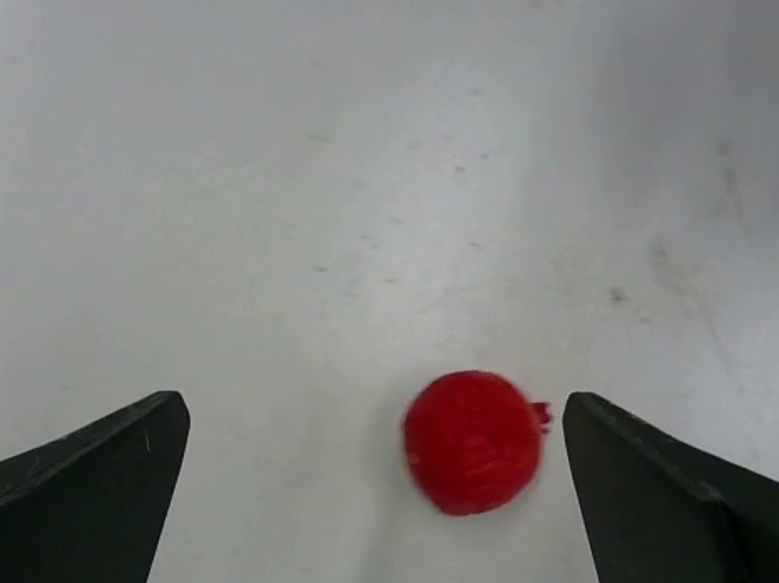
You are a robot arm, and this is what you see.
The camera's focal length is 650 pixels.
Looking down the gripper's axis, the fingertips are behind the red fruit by 6 cm.
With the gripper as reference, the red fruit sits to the right.
